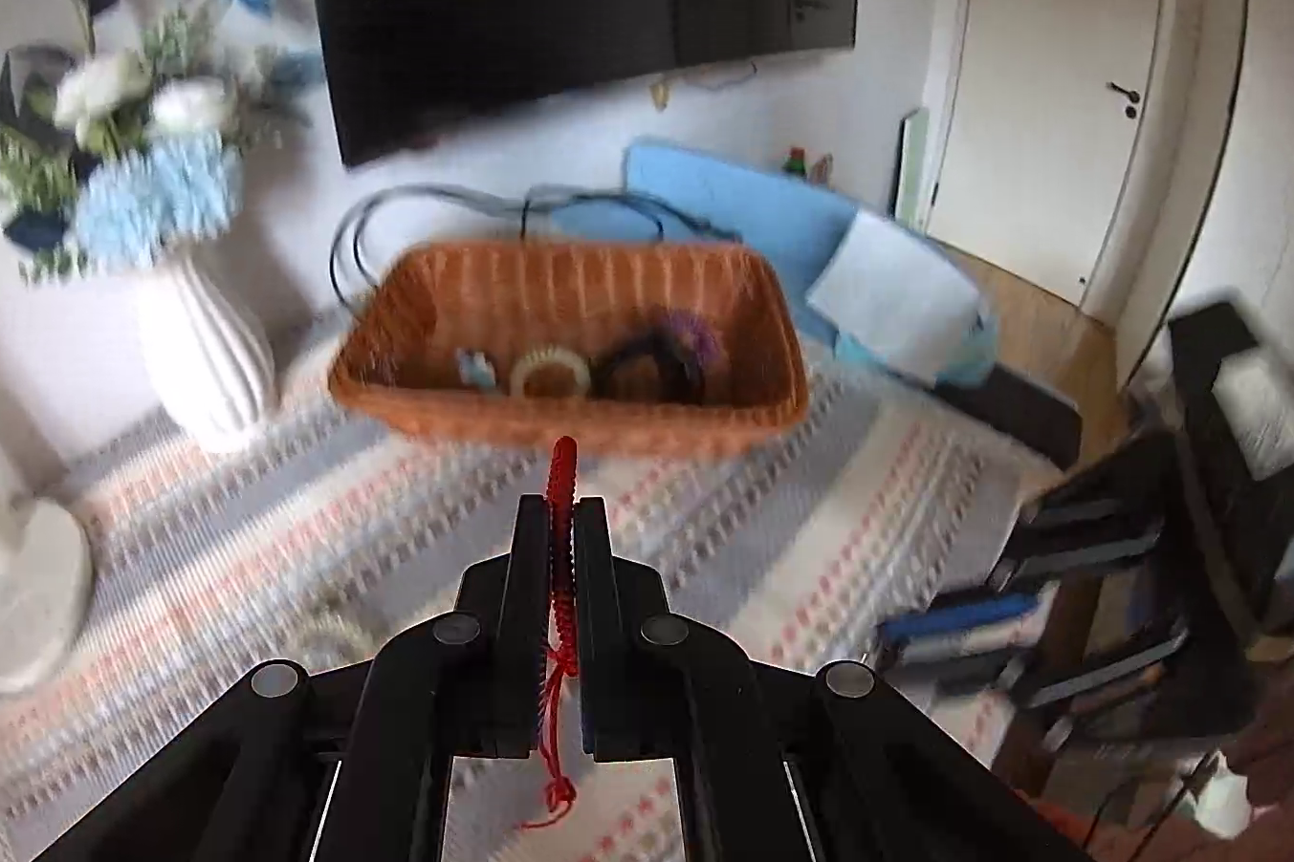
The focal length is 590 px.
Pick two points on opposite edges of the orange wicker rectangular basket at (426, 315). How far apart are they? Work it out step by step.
Actual size: about 29.3 cm
Opposite edges: (343, 340), (802, 354)
Apparent size = sqrt((802 - 343)^2 + (354 - 340)^2) = 459 px
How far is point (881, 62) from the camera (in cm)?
137.6
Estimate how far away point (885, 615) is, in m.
0.265
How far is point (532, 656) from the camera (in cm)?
7.9
